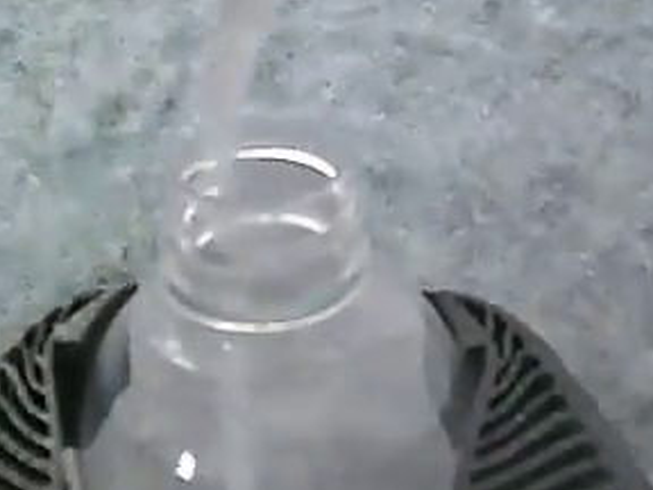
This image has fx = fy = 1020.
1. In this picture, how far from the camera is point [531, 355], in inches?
About 4.5 inches.
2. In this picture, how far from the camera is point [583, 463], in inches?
About 3.9 inches.
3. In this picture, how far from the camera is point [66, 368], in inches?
About 4.5 inches.
